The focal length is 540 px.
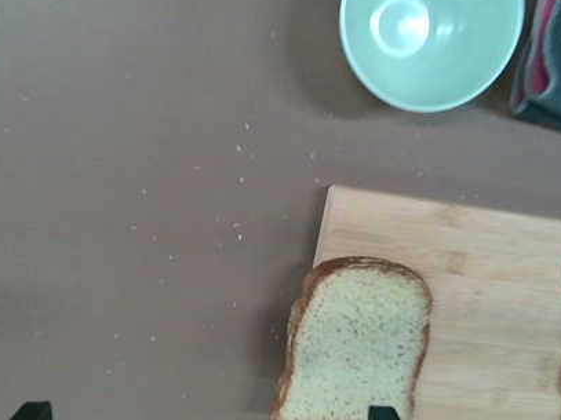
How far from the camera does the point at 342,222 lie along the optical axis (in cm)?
41.3

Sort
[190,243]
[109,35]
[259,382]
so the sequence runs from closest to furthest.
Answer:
[109,35] < [190,243] < [259,382]

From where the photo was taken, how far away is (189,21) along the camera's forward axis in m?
0.381

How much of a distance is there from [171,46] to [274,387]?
0.940 feet

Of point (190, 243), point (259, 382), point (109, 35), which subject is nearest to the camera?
point (109, 35)

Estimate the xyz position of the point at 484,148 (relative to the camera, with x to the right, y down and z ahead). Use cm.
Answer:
(16.0, -4.8, 42.9)

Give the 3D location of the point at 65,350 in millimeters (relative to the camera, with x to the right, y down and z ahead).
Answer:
(-173, 113, 416)

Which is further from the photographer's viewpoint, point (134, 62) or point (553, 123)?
point (553, 123)

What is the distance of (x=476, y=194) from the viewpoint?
0.436 metres

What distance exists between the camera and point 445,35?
387mm

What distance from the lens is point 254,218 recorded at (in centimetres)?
41.6

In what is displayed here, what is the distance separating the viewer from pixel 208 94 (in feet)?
1.288

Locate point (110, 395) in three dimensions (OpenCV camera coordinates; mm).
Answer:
(-140, 154, 428)

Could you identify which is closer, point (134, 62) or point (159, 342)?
point (134, 62)

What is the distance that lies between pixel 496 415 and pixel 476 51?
305 mm

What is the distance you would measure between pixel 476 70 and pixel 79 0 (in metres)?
0.278

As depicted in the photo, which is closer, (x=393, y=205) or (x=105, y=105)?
(x=105, y=105)

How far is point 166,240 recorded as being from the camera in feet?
1.344

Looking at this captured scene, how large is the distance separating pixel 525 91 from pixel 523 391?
0.254 metres

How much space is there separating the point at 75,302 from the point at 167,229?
0.094 meters

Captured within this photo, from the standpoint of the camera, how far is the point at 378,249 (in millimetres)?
422

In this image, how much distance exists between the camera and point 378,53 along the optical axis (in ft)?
1.271

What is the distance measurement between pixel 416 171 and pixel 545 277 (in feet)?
0.456
